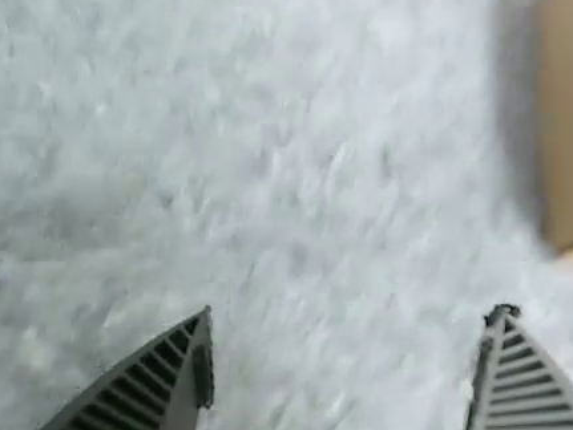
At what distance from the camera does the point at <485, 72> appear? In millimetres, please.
314 mm.
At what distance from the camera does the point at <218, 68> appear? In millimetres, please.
251 mm.
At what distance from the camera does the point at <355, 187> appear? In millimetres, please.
257 mm.
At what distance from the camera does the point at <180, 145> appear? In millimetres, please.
231 mm.
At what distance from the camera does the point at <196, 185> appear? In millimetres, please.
227 mm.
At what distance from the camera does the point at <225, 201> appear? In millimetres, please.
229 mm.
